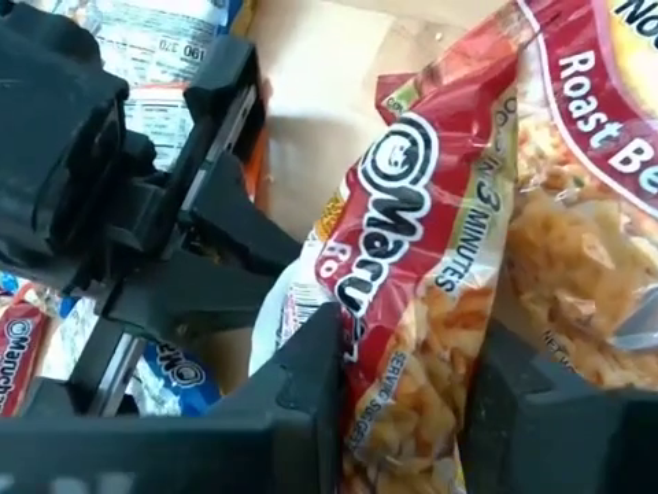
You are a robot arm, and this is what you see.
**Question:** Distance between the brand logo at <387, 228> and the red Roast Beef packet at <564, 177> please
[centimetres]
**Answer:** Close to 5.3 cm.

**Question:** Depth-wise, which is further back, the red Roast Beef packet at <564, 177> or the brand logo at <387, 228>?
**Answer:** It's the red Roast Beef packet.

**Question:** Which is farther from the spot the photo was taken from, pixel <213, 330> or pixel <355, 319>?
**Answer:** Pixel <213, 330> is further.

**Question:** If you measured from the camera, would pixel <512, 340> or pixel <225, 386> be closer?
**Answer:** That would be pixel <512, 340>.

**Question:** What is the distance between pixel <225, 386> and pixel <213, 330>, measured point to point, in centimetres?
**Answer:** About 5.6 cm, straight-line.

